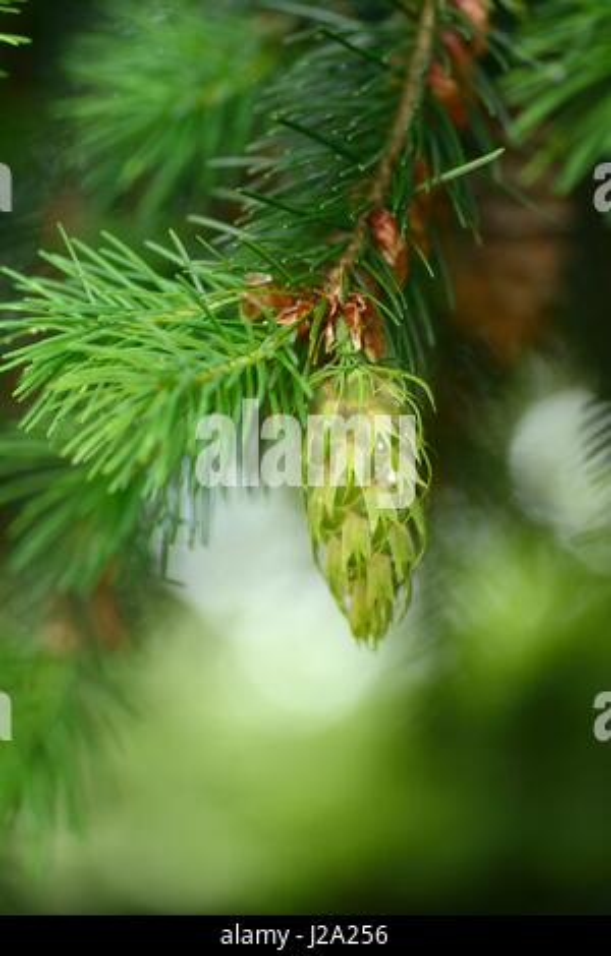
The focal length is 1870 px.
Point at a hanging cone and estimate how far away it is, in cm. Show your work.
Position in the image: (367, 493)
Endpoints: (363, 363), (373, 643)
Apparent span = √((373 − 363)² + (643 − 363)²) = 280 px
Actual span ≈ 5.8 cm
Depth = focal length × actual span / apparent span = 1870 × 5.8 / 280 = 38.7 cm
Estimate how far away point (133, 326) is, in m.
0.407
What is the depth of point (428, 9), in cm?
48.0
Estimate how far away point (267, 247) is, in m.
0.435
